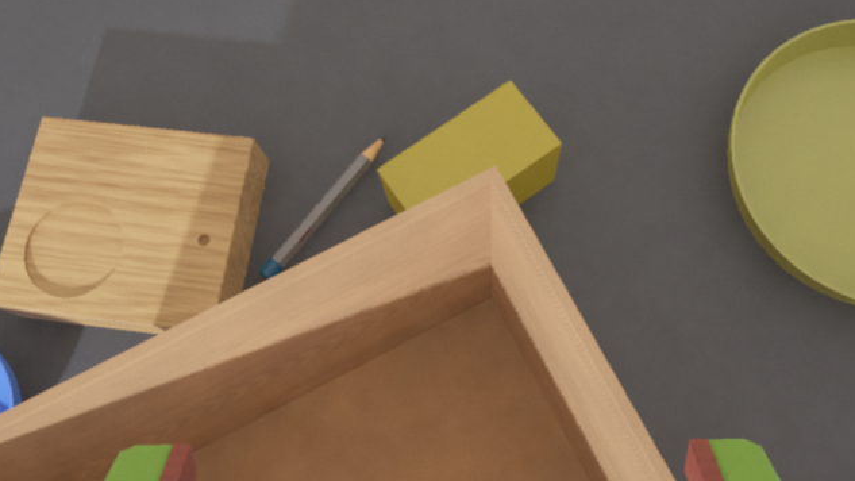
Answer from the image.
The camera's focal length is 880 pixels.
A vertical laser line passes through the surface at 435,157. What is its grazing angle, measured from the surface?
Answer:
90°
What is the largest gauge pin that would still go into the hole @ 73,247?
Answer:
0.05 meters
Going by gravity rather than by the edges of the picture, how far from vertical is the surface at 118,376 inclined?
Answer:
1°
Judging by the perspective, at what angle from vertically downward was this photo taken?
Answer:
16°
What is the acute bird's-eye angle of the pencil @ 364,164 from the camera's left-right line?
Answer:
51°
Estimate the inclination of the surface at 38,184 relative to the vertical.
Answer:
90°
